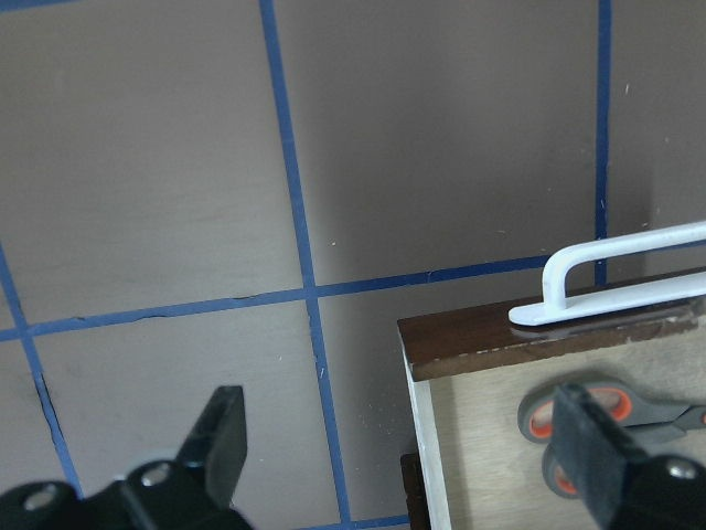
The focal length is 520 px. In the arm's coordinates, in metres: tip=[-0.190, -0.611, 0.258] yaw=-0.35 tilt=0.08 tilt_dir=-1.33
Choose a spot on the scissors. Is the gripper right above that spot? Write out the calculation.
Scissors: at (655, 422)
Going straight down, the gripper lands at: (367, 223)
Gap right in the image ~ 0.174 m
Gap up in the image ~ -0.106 m
Image right, in the arm's axes = (cos(yaw), sin(yaw)) = (cos(-0.35), sin(-0.35)) = (0.939, -0.343)
Image up, in the arm's axes = (-sin(yaw), cos(yaw)) = (0.343, 0.939)
Move = gap right * image right + gap up * image up = 0.174 * (0.939, -0.343) + (-0.106) * (0.343, 0.939) = (0.127, -0.159) m
New position = tip + move = (-0.190, -0.611) + (0.127, -0.159) = (-0.063, -0.770) m
Length of the move = sqrt(0.127**2 + (-0.159)**2) = 0.203 m
Lined up (within 0.02 m)? 0.203 >= 0.02, so no
